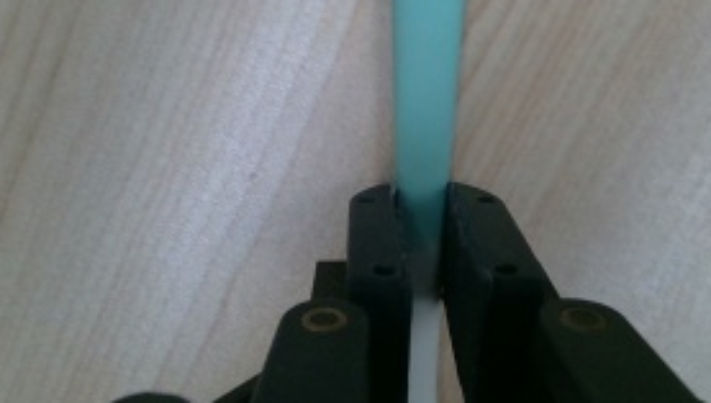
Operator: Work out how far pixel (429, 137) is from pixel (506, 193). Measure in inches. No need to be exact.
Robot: 1 inch
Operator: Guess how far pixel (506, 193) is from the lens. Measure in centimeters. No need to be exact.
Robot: 11 centimeters
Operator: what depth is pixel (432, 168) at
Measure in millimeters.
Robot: 95 millimeters
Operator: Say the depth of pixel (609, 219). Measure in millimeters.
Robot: 109 millimeters
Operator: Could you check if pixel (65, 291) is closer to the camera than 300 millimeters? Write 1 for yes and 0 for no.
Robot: 1
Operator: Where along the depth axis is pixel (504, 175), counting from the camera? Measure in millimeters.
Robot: 109 millimeters
